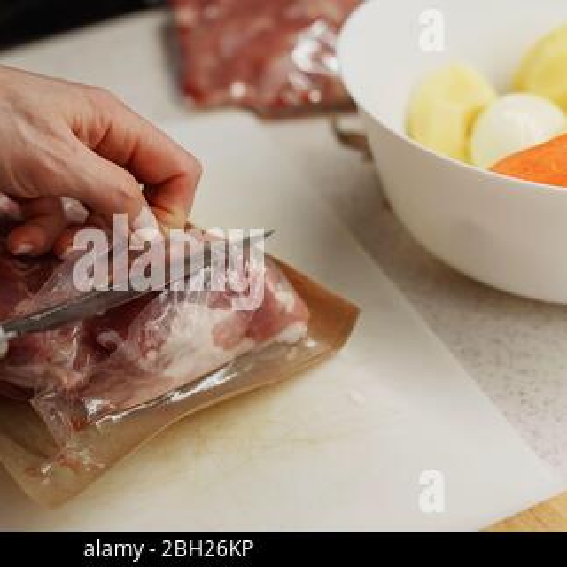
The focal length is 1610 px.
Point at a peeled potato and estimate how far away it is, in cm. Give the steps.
Position in the image: (449, 108)
Edges: (427, 147), (470, 68)
Size in pixels = √((470 - 427)² + (147 - 68)²) = 90 px
True size ≈ 5.0 cm
Depth = focal length · true size / size in pixels = 1610 · 5.0 / 90 = 89.4 cm
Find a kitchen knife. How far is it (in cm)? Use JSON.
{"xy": [84, 305], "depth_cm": 75.9}
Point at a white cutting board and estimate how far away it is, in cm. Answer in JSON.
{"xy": [302, 420], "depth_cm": 81.8}
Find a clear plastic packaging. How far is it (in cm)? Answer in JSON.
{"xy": [82, 360], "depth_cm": 80.8}
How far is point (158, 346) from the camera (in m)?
0.803
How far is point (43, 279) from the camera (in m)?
0.827
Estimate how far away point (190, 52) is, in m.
1.090
